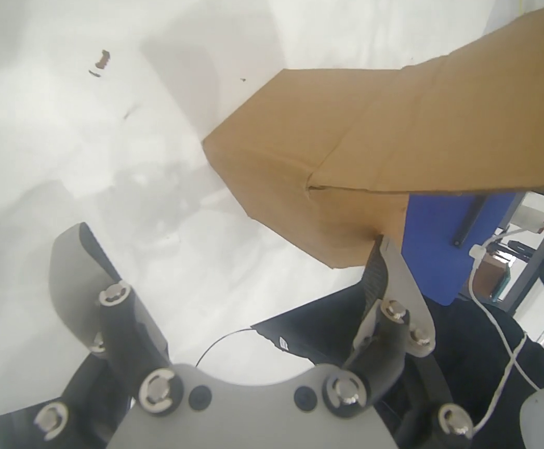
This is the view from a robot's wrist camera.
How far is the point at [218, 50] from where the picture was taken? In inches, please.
5.1 inches
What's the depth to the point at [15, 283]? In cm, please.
10.8 centimeters
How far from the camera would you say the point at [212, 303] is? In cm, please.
22.2 centimeters
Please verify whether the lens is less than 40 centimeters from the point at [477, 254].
no
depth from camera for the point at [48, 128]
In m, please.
0.095 meters
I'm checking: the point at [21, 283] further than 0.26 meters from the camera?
no
